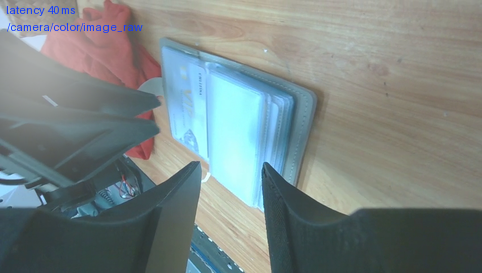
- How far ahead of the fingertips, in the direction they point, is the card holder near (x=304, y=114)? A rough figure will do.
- 14 mm.
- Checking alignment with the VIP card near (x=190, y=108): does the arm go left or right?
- Left.
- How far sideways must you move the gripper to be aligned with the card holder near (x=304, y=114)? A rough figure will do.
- 42 mm to the right.
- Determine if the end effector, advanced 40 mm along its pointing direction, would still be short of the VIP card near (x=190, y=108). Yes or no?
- Yes.
